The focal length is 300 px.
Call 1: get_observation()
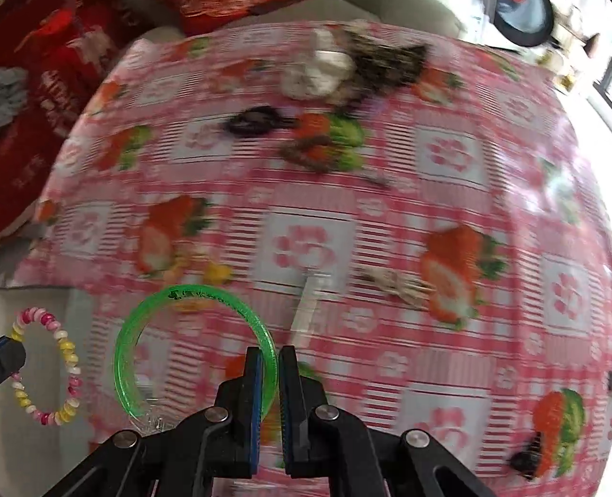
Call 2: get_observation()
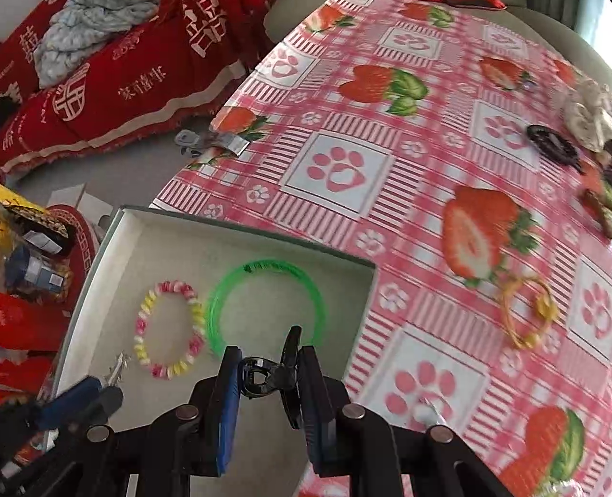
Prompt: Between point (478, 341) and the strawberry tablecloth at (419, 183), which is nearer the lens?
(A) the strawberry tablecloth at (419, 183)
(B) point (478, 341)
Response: (B)

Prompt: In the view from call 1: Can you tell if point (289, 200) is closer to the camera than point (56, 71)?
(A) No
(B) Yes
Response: (B)

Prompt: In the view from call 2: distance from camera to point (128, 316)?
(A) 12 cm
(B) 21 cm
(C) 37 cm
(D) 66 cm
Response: (B)

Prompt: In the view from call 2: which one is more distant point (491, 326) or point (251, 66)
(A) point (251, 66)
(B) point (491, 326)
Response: (A)

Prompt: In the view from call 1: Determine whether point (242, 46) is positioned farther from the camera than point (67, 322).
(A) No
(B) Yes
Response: (B)

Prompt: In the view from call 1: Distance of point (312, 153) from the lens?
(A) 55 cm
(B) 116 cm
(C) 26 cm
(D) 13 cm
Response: (C)

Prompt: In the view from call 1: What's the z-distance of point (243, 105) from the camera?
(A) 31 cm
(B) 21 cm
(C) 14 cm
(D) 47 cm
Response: (A)

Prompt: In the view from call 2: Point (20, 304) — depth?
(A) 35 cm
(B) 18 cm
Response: (A)

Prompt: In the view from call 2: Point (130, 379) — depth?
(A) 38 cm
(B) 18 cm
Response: (B)

